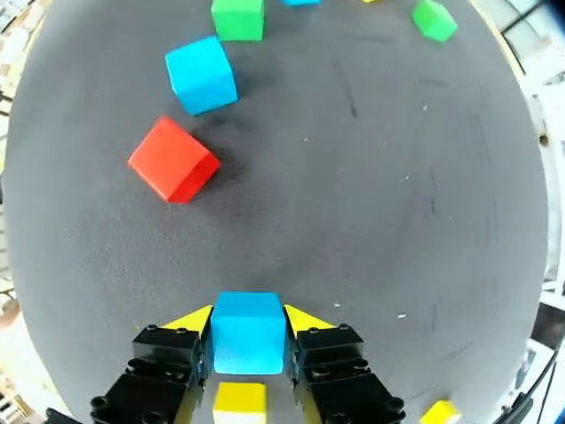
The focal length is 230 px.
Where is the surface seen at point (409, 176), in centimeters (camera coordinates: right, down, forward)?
(8.2, -2.4, 13.3)

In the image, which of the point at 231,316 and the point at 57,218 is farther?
the point at 57,218

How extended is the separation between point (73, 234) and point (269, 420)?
203 millimetres

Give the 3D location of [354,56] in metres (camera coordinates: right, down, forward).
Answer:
(0.053, -0.107, 0.130)

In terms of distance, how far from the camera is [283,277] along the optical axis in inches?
4.97

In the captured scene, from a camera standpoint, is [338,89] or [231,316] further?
[338,89]

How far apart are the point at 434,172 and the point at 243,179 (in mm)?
127

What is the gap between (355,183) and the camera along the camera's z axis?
0.425 ft

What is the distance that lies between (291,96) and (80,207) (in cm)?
15.8

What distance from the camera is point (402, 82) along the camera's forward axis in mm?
133

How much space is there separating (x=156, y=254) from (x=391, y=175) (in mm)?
149

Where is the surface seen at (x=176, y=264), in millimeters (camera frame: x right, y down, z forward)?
(-61, 30, 121)

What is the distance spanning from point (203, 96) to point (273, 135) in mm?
44

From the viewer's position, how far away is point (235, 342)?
0.08m

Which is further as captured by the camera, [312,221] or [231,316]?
[312,221]

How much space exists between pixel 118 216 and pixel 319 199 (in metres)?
0.12

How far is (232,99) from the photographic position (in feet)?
0.40

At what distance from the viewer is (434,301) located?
135 millimetres

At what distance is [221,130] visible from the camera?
0.12m

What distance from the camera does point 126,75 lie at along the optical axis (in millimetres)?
118

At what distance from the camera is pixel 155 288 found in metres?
0.12
